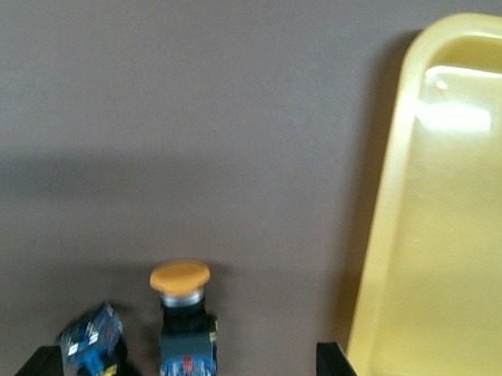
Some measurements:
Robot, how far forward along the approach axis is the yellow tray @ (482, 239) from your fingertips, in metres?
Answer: Around 0.124 metres forward.
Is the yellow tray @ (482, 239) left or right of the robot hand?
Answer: Easy: right.
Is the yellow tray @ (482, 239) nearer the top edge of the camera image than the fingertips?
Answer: Yes.
